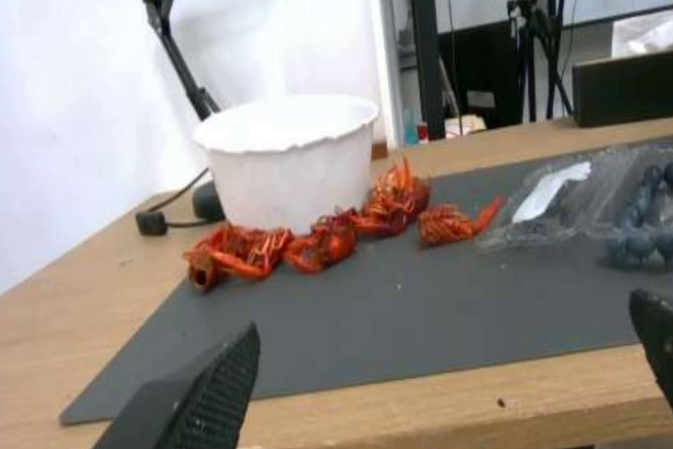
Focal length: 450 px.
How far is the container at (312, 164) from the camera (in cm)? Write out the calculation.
Real size ≈ 18.2 cm
Opposite edges: (209, 164), (369, 164)
Apparent size = 369 - 209 = 160 px
Depth = focal length · real size / apparent size = 450 · 18.2 / 160 = 51.2 cm
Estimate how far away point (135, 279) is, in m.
0.526
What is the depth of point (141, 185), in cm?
88.8
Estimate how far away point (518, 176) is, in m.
0.587
